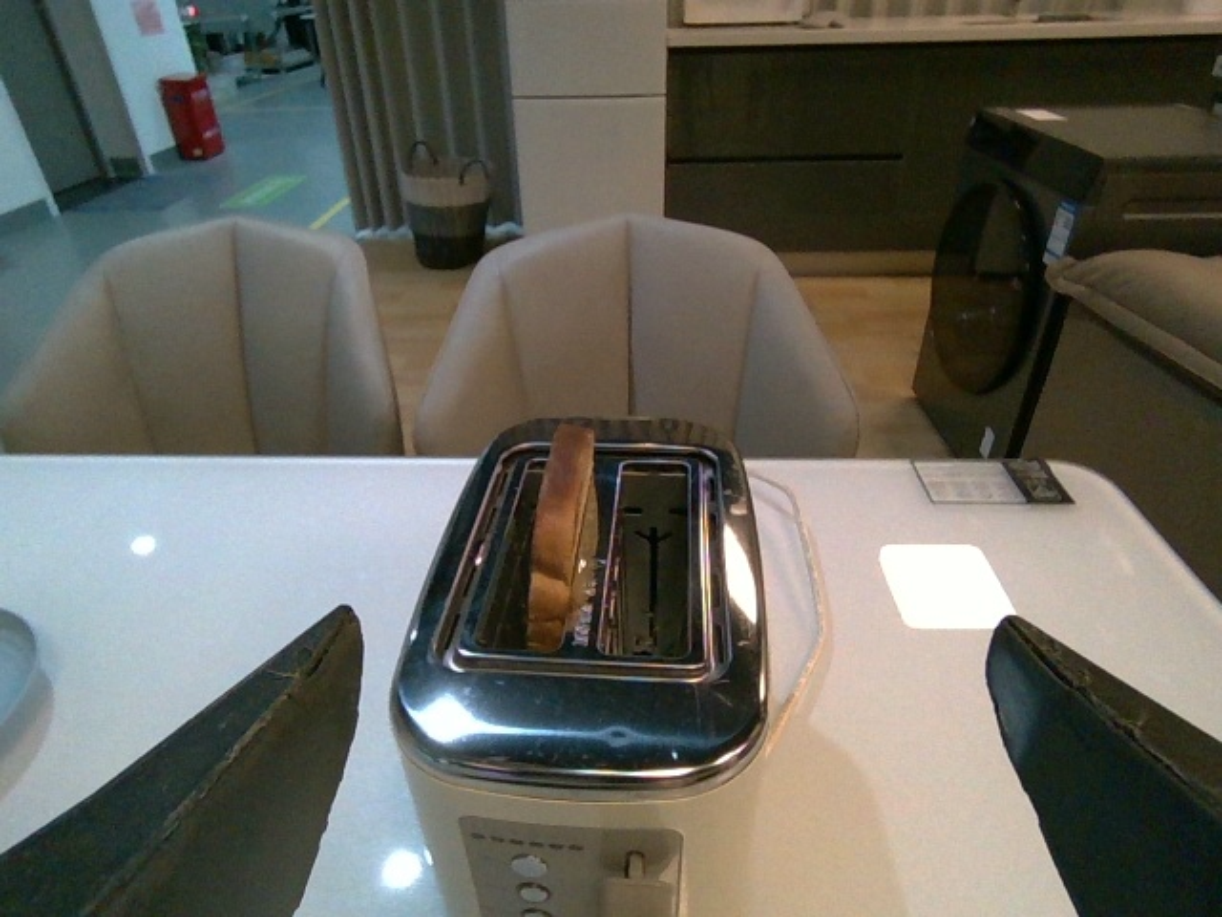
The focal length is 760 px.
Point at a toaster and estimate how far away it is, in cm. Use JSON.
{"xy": [583, 774], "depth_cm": 26.7}
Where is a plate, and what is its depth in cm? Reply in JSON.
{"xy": [20, 648], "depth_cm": 56.7}
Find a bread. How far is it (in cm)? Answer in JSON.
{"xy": [566, 514], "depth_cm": 34.2}
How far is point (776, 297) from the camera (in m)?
0.885
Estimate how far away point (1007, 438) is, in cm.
186.6
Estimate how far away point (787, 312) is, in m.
0.879
